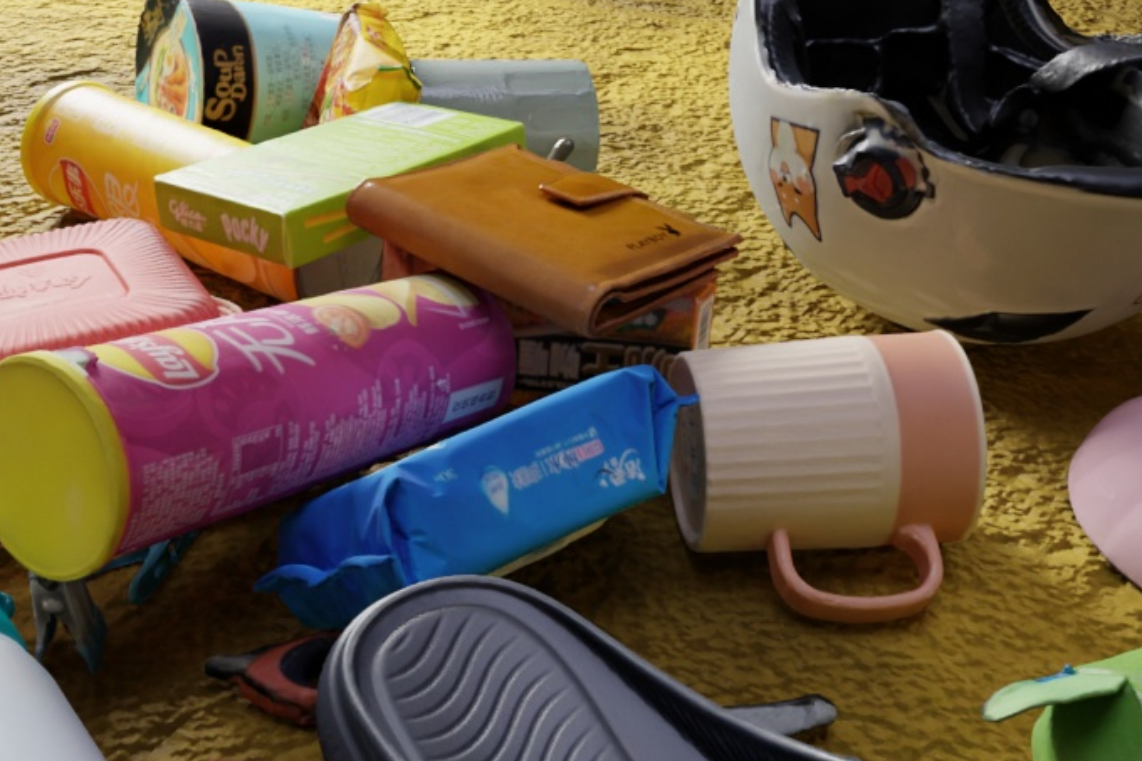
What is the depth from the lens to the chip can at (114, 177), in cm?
80.1
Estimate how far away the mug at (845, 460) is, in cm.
59.3
